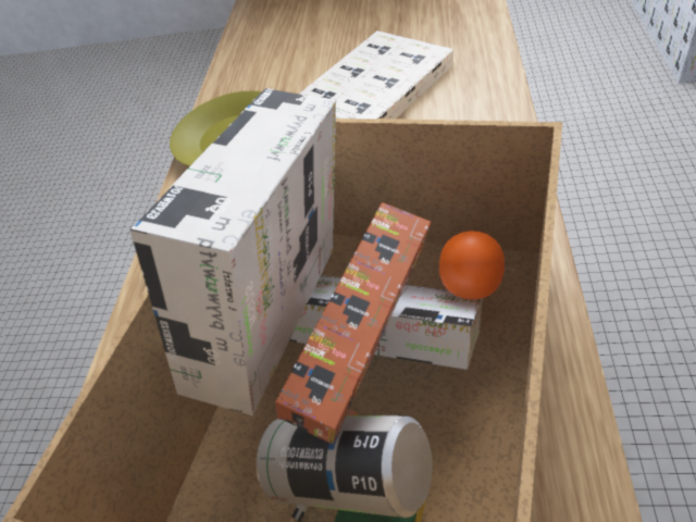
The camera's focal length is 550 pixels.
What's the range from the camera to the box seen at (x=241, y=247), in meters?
approximately 0.321 metres

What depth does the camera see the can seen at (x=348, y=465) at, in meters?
approximately 0.372 metres

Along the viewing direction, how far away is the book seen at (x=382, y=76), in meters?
approximately 0.821 metres

